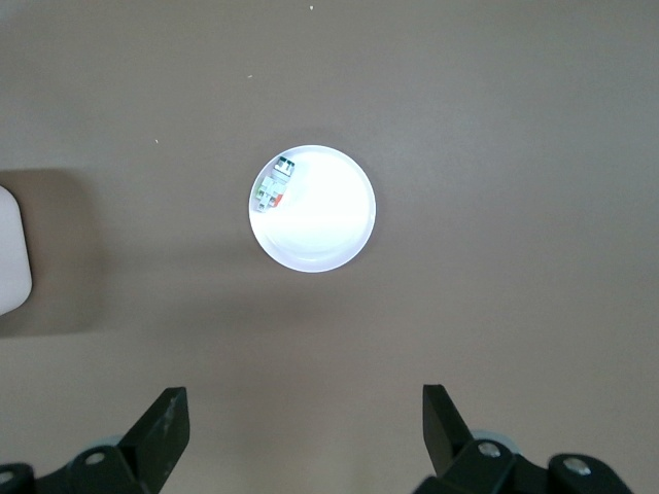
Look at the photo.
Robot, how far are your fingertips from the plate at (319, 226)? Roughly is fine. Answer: 44 cm
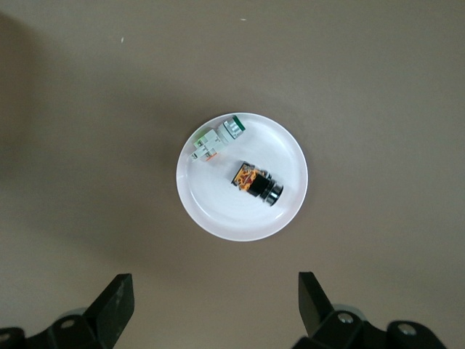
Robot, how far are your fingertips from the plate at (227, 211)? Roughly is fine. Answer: 26 cm
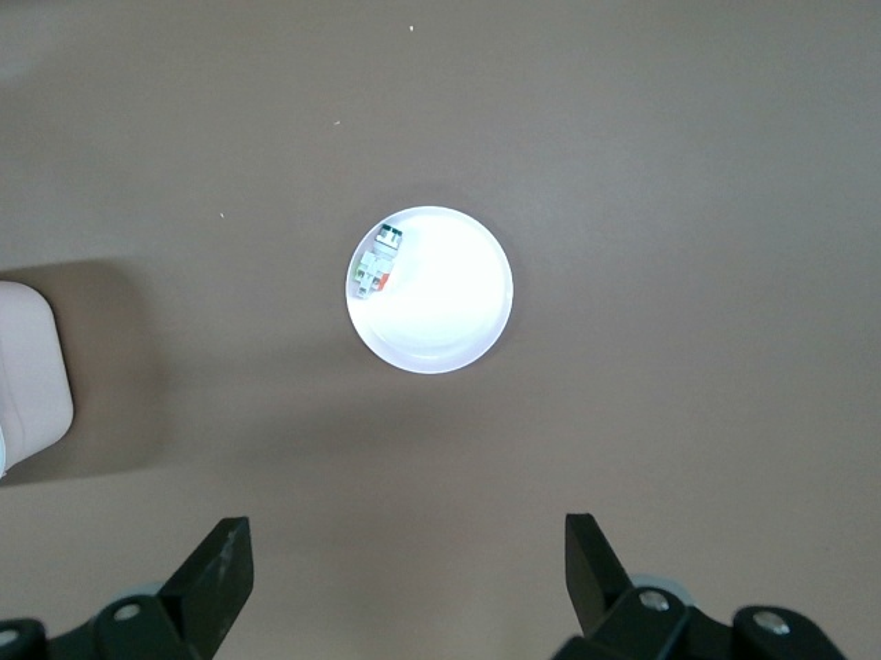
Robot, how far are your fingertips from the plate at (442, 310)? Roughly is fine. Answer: 45 cm
